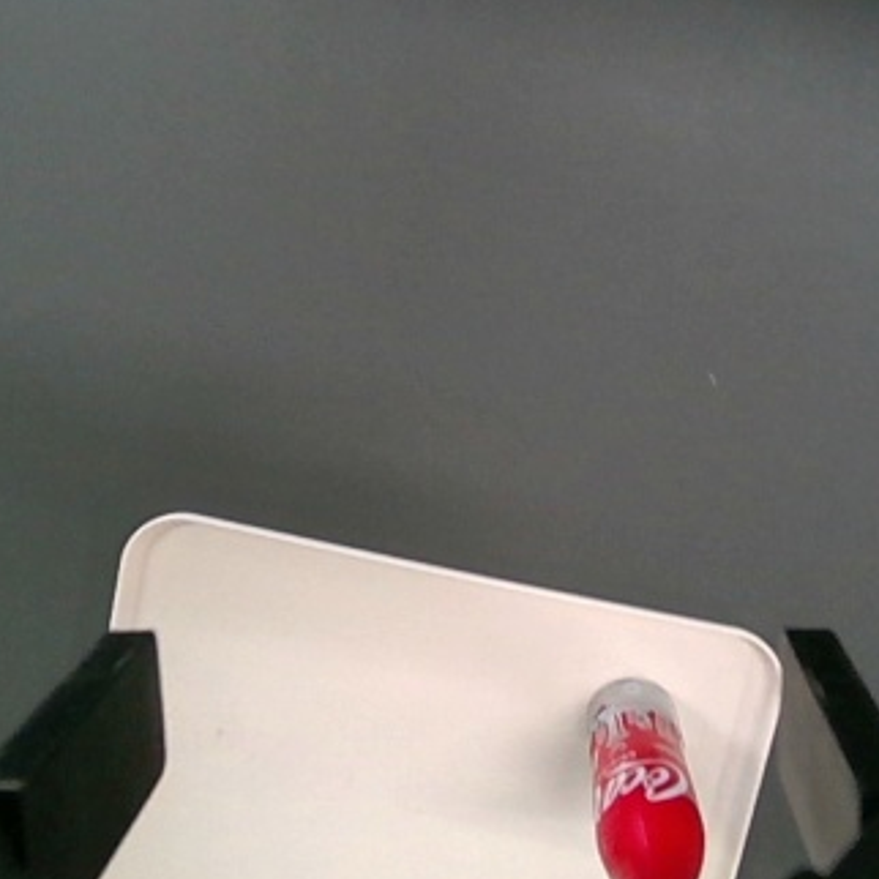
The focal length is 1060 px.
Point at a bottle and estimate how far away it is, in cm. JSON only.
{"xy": [642, 793], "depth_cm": 48.1}
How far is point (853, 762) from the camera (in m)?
0.104
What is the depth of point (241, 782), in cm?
60.2
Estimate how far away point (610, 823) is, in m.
0.479
